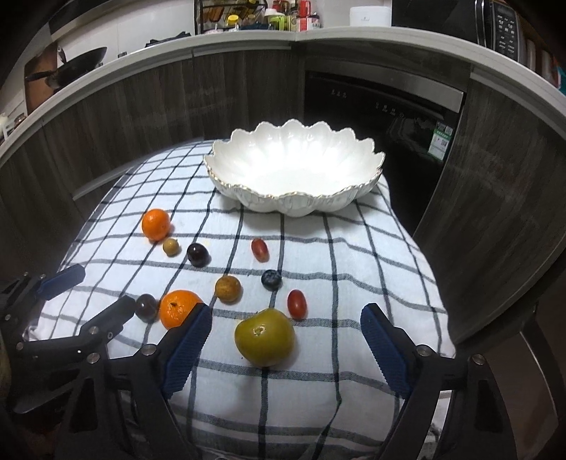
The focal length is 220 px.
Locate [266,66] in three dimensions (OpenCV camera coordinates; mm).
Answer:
(-72, -645, 597)

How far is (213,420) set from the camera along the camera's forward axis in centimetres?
13.0

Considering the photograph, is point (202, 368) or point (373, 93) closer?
point (202, 368)

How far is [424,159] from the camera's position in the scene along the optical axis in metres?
0.414

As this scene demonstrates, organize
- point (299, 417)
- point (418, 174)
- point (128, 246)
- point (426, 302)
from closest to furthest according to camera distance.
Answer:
point (299, 417) < point (426, 302) < point (128, 246) < point (418, 174)

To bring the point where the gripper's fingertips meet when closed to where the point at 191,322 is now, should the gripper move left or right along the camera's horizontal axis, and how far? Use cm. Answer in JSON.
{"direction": "left", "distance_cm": 4.4}

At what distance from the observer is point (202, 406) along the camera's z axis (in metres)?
0.138

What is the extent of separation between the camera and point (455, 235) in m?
0.403

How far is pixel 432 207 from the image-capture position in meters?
0.444

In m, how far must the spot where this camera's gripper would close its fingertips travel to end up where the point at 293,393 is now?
0.091

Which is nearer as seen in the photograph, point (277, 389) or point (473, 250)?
point (277, 389)

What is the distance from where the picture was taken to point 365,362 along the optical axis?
0.159m

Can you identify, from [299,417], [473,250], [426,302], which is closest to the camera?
[299,417]

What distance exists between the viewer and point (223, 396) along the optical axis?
0.147m

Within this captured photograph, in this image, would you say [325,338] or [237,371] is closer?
[237,371]

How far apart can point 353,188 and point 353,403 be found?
0.213m

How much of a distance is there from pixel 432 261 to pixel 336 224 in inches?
15.46

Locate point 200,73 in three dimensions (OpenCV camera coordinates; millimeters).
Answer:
(-284, -566, 516)

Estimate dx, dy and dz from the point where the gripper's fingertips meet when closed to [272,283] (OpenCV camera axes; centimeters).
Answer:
(-1.5, 0.4, 9.0)

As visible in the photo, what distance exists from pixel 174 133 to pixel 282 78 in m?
0.449

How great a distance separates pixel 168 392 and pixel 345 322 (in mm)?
171

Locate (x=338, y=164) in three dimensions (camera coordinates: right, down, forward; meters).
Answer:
(0.098, -0.151, 0.385)

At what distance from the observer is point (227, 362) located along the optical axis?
170 mm

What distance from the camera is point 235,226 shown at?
296mm

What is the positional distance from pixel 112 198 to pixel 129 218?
0.120 metres

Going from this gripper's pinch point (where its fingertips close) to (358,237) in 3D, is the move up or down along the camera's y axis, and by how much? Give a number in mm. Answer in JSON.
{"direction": "up", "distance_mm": 45}

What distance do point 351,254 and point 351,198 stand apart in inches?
2.65
